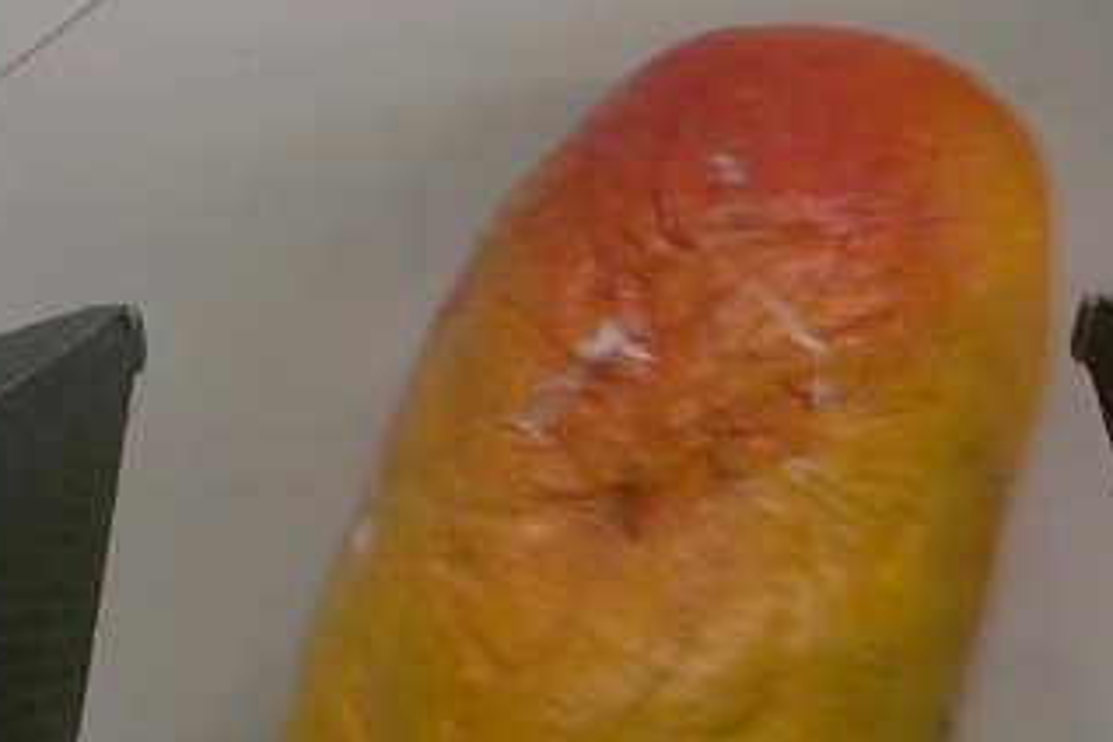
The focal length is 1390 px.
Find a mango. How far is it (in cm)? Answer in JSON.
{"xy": [684, 565], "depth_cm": 10.2}
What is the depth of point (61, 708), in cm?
8.0
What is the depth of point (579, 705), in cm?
9.7
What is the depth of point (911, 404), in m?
0.11
